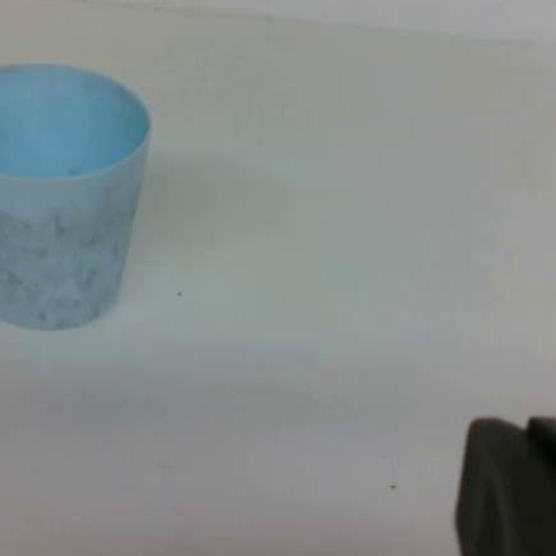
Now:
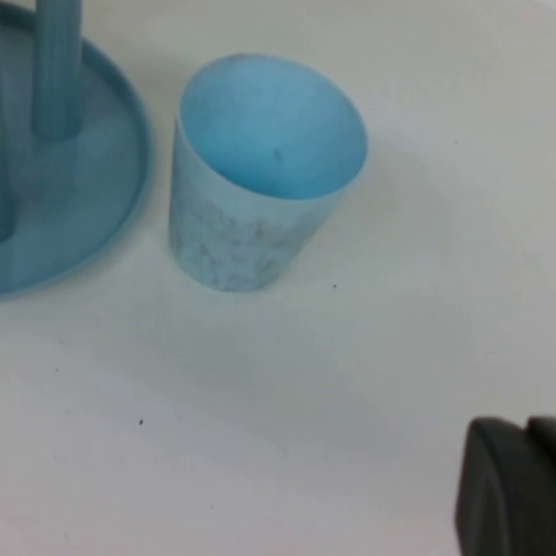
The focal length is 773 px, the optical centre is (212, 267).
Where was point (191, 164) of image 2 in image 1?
out of view
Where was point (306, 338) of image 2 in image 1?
[162, 349]
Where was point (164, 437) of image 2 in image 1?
[25, 497]
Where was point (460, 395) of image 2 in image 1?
[339, 356]
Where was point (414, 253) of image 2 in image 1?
[250, 243]
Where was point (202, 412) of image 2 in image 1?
[65, 457]
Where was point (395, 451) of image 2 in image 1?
[290, 430]
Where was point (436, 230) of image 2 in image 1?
[265, 218]
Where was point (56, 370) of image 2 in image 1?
out of view
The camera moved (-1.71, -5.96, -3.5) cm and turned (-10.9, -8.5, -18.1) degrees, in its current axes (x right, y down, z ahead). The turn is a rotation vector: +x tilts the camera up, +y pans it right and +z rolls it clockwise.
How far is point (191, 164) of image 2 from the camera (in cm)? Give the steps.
Match in image 1: out of view, so can't triangulate
Depth by eye ≈ 29.0 cm
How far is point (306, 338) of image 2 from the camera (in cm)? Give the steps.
Match in image 1: (162, 349)
Lens distortion: small
With the camera's turn undone = (162, 349) rotated by (10.9, 8.5, 18.1) degrees = (275, 202)
Shift in y = 202 - 338 = -136 px
Pixels from centre = 202 - 267 = -65 px
Depth = (focal length * move down - pixels from centre * move ahead) / shift = (773 * (-5.96) - (-65) * (-3.5)) / (-136) = (-4607.08 - 227.5) / (-136) = -4834.58 / (-136) = 35.5 cm
